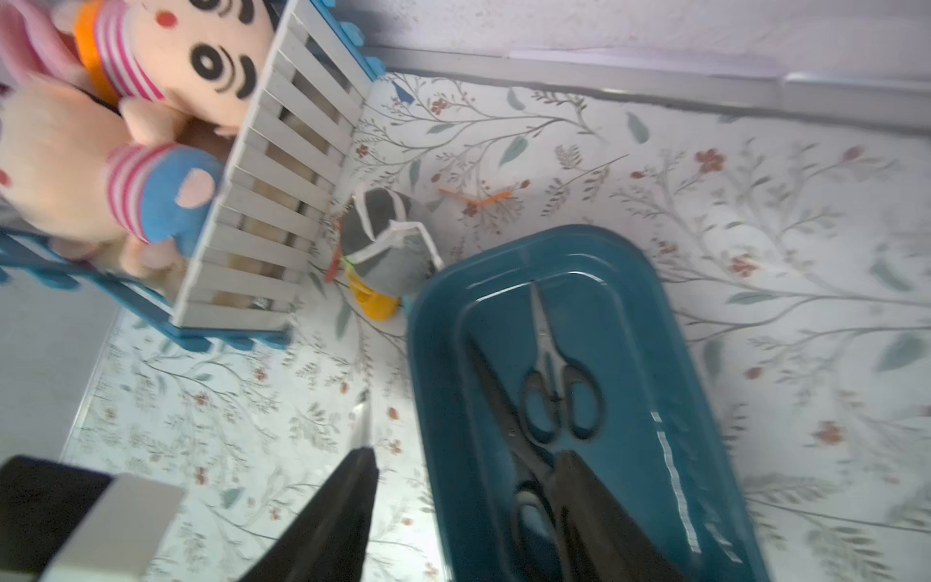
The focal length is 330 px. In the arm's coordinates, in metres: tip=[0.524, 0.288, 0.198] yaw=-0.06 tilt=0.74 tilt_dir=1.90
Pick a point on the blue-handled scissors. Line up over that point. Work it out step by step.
Blue-handled scissors: pixel (554, 389)
Going straight down, the gripper lands at: (535, 401)
Offset right in the picture ≈ 0.016 m
Offset up in the picture ≈ 0.009 m
Picture right, in the arm's axes = (cos(yaw), sin(yaw)) = (cos(-0.06), sin(-0.06)) = (0.998, -0.060)
Picture up, in the arm's axes = (-sin(yaw), cos(yaw)) = (0.060, 0.998)
Move = offset right × picture right + offset up × picture up = 0.016 × (0.998, -0.060) + 0.009 × (0.060, 0.998) = (0.017, 0.008) m
Target = tip + move = (0.524, 0.288) + (0.017, 0.008) = (0.541, 0.296) m
Distance to move = √(0.017² + 0.008²) = 0.019 m
Already lined up (within 0.02 m)? 0.019 < 0.02, so yes
